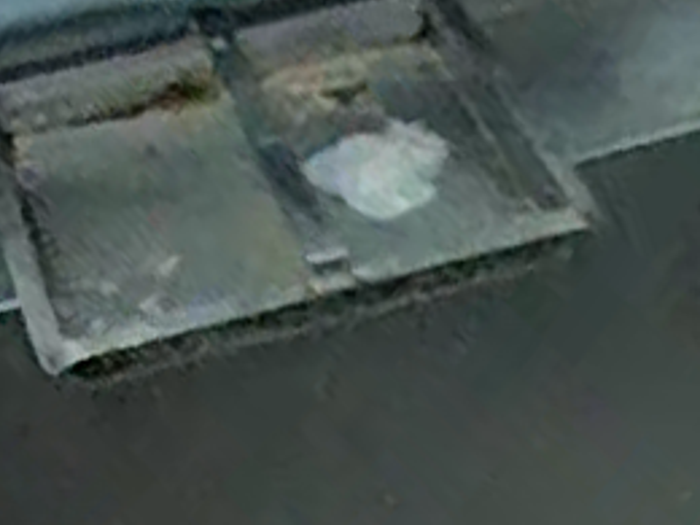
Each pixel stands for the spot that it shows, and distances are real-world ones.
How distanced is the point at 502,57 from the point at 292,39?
10.8 cm

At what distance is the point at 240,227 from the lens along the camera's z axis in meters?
0.765

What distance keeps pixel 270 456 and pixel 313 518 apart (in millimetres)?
67

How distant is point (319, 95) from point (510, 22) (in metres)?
0.101

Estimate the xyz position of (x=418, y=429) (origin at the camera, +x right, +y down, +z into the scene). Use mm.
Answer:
(43, 104, 1101)

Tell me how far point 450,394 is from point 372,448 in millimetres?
59

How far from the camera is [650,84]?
0.859 meters

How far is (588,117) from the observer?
0.857m

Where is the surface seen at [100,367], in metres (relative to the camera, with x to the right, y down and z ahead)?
(-0.098, 0.041, 0.682)

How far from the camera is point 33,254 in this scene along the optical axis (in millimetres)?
741

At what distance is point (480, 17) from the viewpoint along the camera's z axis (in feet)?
2.803

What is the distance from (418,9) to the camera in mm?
849

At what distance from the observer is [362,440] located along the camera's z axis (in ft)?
3.546

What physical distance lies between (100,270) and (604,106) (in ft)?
0.875

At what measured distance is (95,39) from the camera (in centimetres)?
79.9

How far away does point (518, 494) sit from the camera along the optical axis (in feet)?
3.793

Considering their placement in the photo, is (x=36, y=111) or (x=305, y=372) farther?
(x=305, y=372)

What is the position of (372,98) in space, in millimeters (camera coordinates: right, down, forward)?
(11, -81, 860)

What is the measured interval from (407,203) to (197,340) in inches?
5.17
